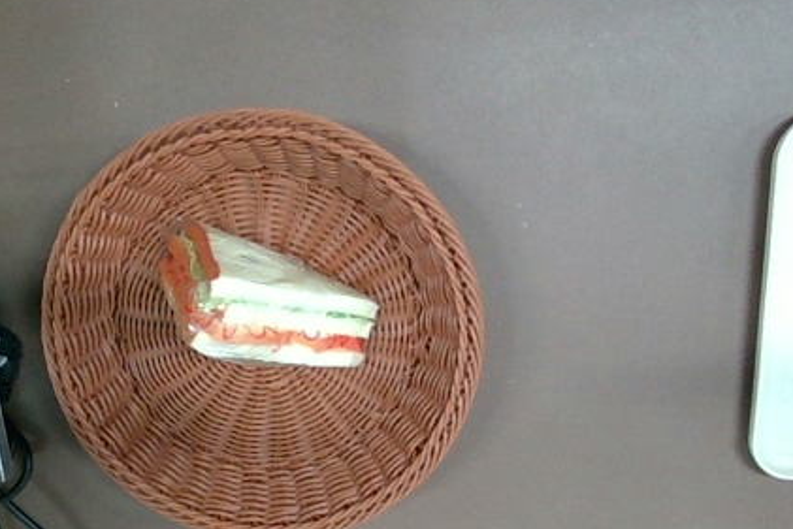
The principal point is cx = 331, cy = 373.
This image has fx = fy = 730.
Question: Hey, could you tell me where the sandwich sits relative to the gripper camera? Give me x, y, z in centimetres, with the axes defined as x right, y down, z forward.
Answer: (-3.4, -4.1, 42.5)

